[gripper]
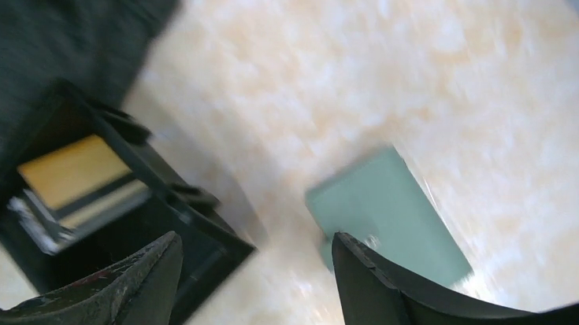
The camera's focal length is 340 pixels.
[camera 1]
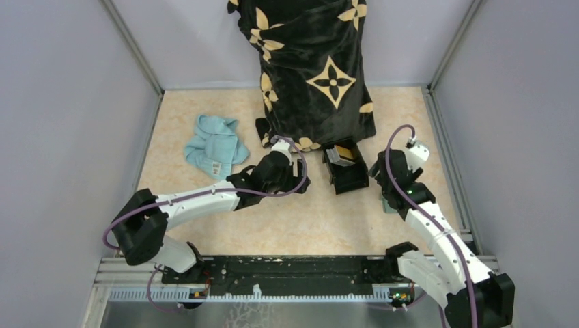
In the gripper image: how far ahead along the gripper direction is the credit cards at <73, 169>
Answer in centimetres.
Around 10 cm.
